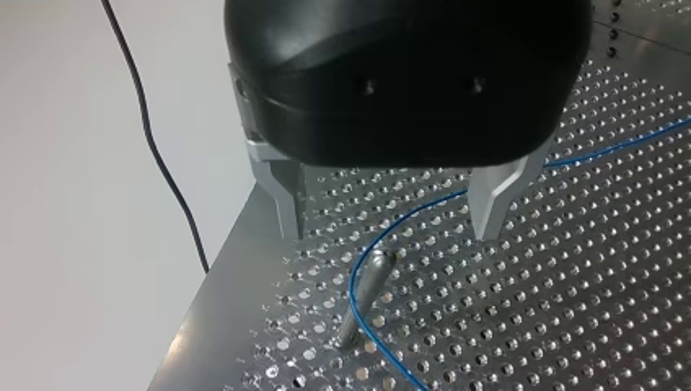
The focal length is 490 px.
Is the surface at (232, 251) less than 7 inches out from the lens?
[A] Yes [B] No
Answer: B
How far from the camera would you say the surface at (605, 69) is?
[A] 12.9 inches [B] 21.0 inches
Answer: B
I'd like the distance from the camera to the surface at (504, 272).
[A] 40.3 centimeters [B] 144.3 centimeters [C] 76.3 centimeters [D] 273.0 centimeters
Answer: A
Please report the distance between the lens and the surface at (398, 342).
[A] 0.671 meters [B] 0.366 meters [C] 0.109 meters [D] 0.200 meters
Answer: B
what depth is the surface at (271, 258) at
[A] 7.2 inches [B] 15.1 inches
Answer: B
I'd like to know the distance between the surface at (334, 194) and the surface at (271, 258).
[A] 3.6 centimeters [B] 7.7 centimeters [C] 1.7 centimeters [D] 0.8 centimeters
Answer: B
